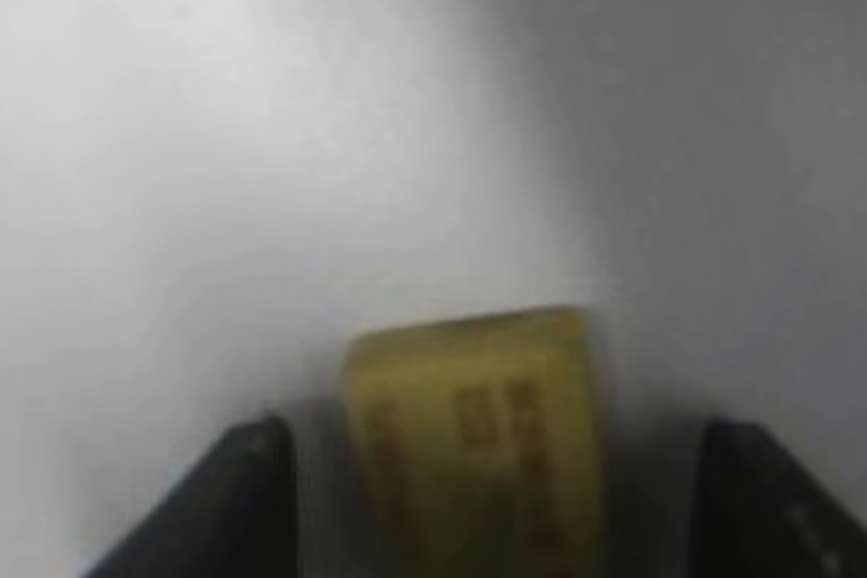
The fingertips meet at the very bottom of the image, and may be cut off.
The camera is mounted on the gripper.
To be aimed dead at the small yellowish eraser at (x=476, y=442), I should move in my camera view up.
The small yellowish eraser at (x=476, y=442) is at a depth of 11.1 centimetres.
